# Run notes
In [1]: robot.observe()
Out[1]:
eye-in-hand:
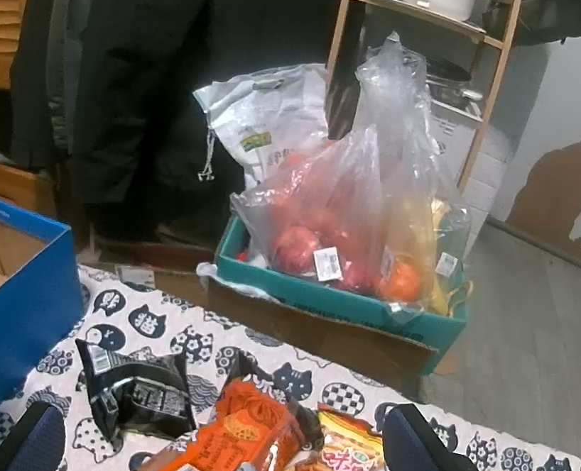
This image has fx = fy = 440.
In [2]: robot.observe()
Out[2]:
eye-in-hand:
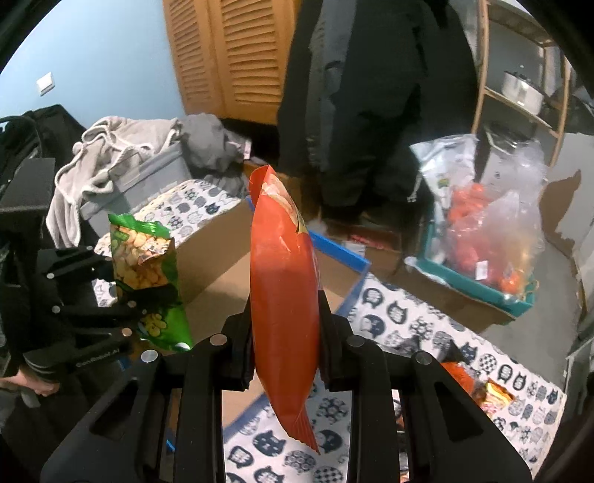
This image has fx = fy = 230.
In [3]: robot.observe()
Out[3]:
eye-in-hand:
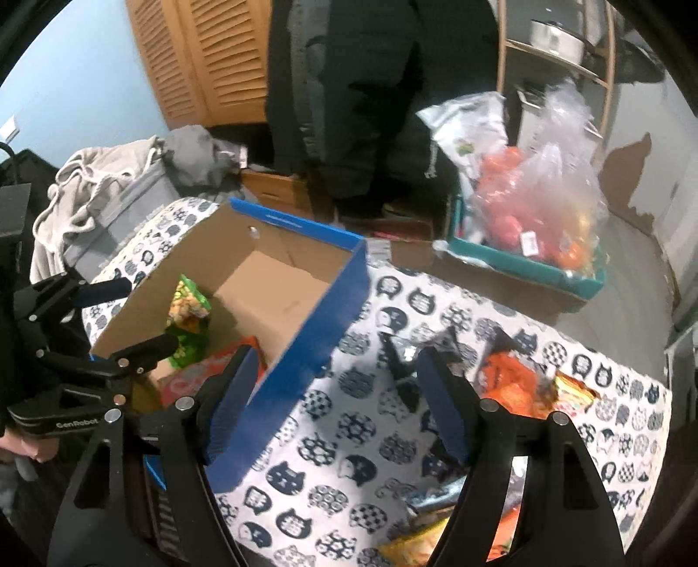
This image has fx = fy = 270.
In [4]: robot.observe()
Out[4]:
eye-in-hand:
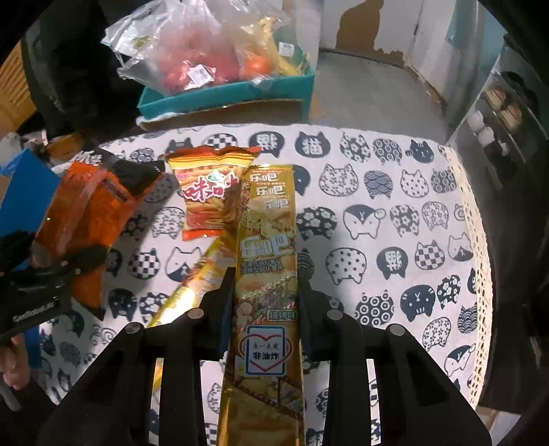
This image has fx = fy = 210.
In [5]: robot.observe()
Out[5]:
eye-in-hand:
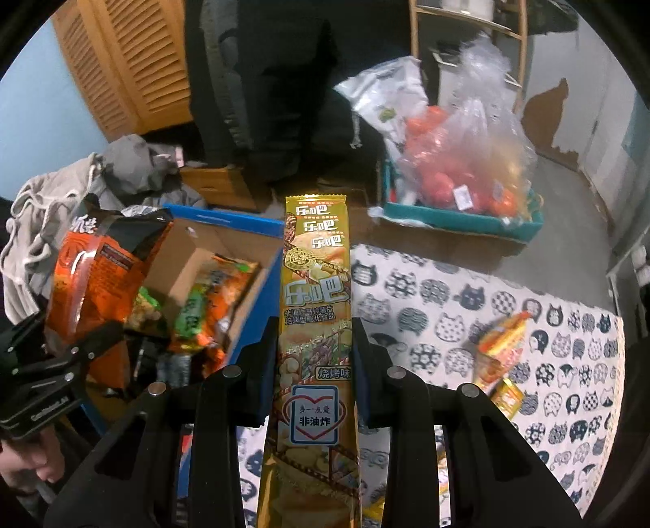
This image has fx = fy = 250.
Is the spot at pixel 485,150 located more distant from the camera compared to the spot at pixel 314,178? No
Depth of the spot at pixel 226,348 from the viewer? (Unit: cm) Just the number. 29.0
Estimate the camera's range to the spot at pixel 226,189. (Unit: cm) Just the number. 85.8
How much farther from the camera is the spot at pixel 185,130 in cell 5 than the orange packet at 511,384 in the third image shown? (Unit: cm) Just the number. 57.7
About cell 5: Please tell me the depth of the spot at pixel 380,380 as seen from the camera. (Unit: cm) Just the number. 7.6
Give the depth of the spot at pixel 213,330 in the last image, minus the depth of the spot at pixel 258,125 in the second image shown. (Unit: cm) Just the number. -64.2
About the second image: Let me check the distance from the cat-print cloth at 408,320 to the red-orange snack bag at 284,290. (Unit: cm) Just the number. 31.8
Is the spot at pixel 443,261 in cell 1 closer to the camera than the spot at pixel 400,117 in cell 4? Yes
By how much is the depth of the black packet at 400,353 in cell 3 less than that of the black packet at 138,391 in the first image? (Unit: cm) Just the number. 5.5
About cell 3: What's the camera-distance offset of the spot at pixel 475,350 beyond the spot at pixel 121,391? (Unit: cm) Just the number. 20.0
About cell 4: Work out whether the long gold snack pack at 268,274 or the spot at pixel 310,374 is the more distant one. spot at pixel 310,374
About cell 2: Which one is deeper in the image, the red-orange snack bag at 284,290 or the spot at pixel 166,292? spot at pixel 166,292
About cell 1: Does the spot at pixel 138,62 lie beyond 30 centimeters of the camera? Yes
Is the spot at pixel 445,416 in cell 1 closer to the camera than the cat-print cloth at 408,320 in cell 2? No
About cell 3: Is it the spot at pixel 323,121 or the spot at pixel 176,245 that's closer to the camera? spot at pixel 176,245
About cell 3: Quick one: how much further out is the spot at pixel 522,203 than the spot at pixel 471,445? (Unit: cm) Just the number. 28.6
